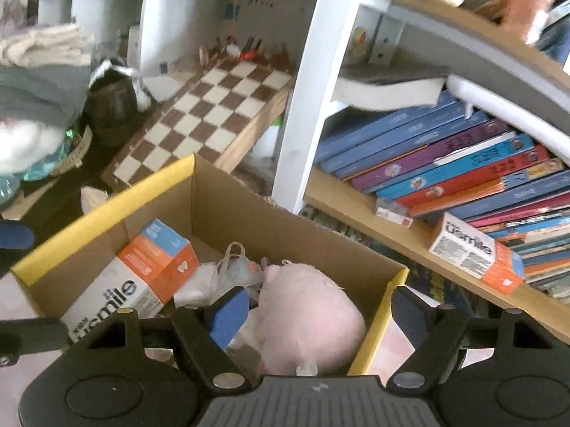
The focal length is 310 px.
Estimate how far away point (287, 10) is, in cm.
55.7
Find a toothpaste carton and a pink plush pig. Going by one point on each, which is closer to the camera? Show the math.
Toothpaste carton: at (459, 242), depth ≈ 37.7 cm
Pink plush pig: at (311, 325), depth ≈ 20.6 cm
Depths: 20.6 < 37.7
Closer: pink plush pig
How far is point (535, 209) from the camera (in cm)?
35.3
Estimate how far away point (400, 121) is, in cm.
39.4
